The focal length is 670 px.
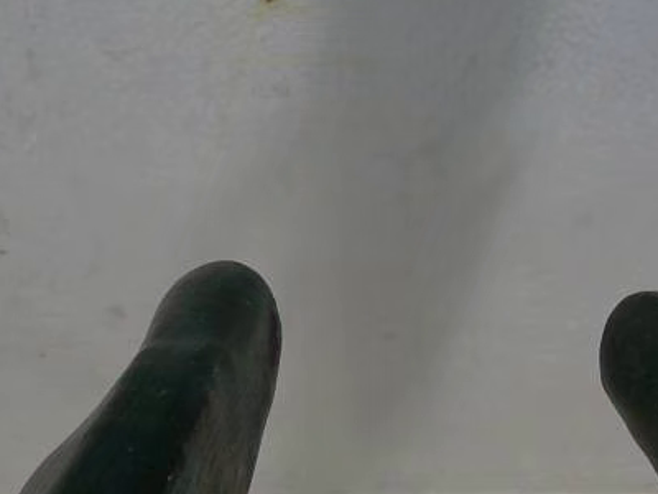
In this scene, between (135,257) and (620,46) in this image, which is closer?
(620,46)

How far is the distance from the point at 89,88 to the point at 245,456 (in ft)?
0.901

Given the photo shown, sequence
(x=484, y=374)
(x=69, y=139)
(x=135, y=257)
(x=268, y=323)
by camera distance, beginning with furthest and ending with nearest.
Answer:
(x=484, y=374), (x=135, y=257), (x=69, y=139), (x=268, y=323)

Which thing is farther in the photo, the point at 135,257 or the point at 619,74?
the point at 135,257

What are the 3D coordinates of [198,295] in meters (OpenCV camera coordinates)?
(-0.017, 0.007, 0.091)

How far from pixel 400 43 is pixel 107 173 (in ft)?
0.551

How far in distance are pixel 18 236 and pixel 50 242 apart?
0.056 feet

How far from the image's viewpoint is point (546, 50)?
11.25 inches

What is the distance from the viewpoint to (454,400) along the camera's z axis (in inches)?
19.59

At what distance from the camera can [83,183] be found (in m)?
0.366

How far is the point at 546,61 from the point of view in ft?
0.950

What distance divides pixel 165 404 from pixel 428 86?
0.853ft

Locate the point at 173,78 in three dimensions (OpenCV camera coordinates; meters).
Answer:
(-0.070, -0.076, 0.314)

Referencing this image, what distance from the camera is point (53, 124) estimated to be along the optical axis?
34.0 cm

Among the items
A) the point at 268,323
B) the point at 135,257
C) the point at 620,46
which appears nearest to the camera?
the point at 268,323

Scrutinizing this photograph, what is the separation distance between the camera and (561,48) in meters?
0.285

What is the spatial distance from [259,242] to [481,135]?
141 millimetres

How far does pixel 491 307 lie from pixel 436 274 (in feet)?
0.155

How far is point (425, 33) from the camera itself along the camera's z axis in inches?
11.26

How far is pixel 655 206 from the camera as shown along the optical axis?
0.340 metres

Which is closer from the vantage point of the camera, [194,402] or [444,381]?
[194,402]

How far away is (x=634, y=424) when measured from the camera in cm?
9.1

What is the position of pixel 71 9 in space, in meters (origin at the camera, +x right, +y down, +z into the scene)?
(-0.107, -0.098, 0.295)
